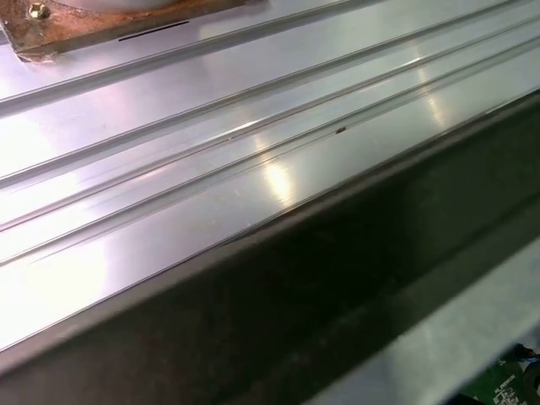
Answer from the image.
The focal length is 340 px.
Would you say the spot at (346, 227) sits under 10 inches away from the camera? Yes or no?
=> yes
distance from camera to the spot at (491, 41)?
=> 10.7 inches
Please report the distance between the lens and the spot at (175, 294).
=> 6.7 inches
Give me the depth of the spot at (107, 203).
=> 7.1 inches
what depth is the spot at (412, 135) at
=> 9.3 inches
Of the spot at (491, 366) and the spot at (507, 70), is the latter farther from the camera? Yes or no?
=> yes
